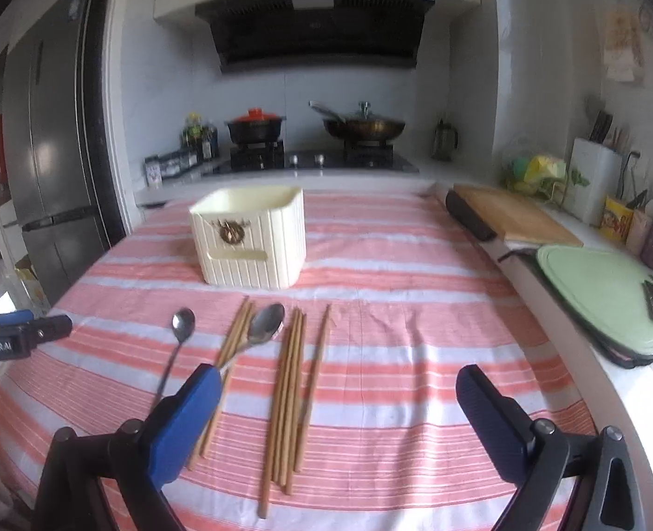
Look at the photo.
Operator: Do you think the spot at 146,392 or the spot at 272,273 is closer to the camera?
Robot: the spot at 146,392
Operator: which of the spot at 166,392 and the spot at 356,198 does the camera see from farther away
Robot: the spot at 356,198
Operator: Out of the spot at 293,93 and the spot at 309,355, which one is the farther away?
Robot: the spot at 293,93
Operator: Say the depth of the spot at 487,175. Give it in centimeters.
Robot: 86.0 centimeters
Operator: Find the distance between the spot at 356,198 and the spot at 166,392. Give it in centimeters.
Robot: 67.6 centimeters
